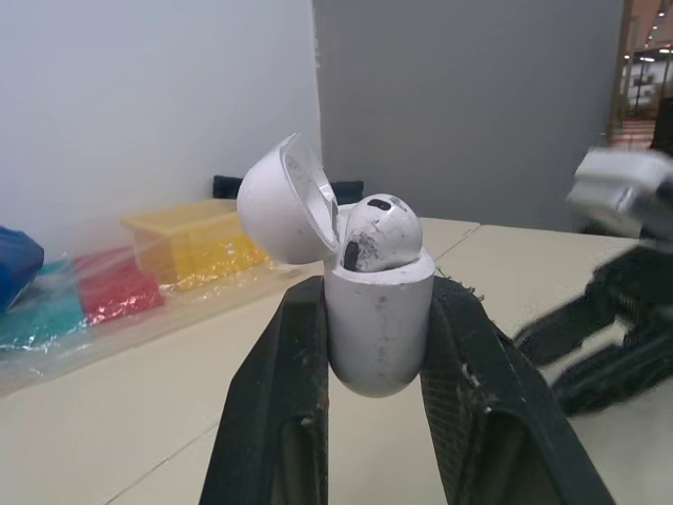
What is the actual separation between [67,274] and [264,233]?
1.559 feet

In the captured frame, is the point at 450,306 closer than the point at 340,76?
Yes

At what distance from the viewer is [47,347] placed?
0.352 metres

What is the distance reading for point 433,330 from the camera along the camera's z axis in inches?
2.95

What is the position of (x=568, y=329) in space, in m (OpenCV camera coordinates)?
(0.114, 0.037, 0.201)

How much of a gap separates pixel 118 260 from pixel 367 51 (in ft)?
2.140

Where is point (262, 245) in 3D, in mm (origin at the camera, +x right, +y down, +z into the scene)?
(-14, -2, 74)

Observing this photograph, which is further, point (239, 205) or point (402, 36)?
point (402, 36)

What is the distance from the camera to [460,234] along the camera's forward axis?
0.640m

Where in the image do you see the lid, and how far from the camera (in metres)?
(283, 200), 0.068 metres

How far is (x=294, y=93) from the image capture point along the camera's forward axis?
0.844 m

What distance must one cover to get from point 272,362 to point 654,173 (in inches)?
6.21

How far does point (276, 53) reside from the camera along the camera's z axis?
80.0 cm

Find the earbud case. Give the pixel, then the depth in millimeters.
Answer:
(376, 338), 73 millimeters

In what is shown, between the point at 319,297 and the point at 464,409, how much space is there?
0.104ft

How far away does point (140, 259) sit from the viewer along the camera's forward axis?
475mm

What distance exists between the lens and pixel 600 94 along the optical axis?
2.581 ft

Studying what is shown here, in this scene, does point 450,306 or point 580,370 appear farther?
point 580,370

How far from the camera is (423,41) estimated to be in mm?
800
